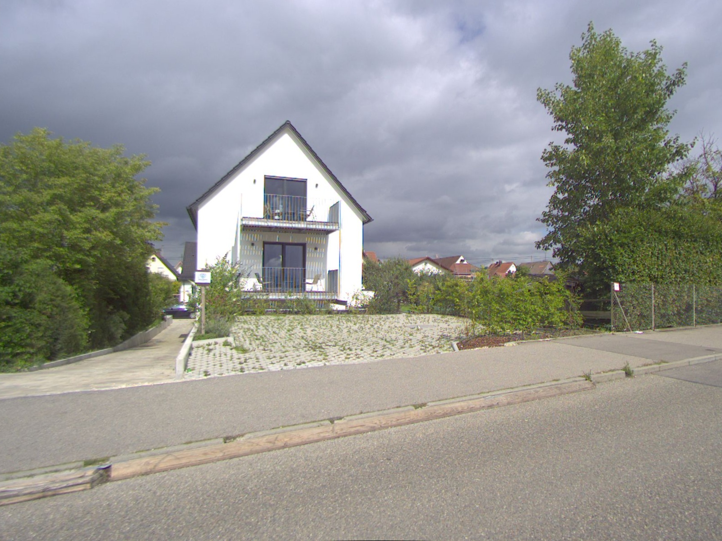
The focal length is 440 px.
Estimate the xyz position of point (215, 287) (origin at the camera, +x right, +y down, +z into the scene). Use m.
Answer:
(-4.39, 0.50, 13.63)

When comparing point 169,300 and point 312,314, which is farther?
point 169,300

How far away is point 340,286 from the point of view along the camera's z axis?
844 inches

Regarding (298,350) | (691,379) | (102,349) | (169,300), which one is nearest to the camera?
(691,379)

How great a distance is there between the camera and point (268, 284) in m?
20.5

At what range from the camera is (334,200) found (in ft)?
64.7

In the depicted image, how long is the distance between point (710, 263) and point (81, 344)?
20786 millimetres

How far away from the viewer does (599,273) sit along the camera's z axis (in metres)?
11.8

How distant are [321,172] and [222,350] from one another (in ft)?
47.5

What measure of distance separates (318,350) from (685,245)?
12.1m

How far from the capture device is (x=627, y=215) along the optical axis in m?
12.4

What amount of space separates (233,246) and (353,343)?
10634mm

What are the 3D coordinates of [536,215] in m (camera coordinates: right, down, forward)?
(6.32, -1.91, 15.71)

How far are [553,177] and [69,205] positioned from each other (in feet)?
51.5

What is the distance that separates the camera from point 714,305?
590 inches

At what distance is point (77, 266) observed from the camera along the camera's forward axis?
1531 cm

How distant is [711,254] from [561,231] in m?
4.94

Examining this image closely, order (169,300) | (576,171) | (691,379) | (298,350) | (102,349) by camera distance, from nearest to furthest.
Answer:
1. (691,379)
2. (298,350)
3. (576,171)
4. (102,349)
5. (169,300)

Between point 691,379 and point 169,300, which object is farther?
point 169,300

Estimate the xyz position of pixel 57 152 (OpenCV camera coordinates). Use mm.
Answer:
(-9065, -3393, 13766)

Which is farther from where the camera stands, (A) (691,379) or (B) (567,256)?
(B) (567,256)

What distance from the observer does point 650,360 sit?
7191 mm

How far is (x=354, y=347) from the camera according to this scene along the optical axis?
27.5ft
